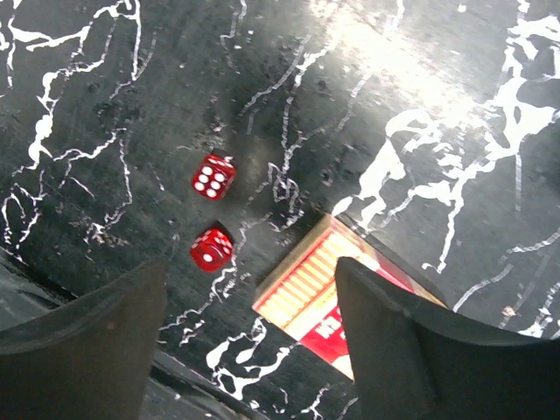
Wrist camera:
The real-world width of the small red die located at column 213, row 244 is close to 2.3 centimeters.
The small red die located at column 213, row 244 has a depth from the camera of 20.6 centimeters.
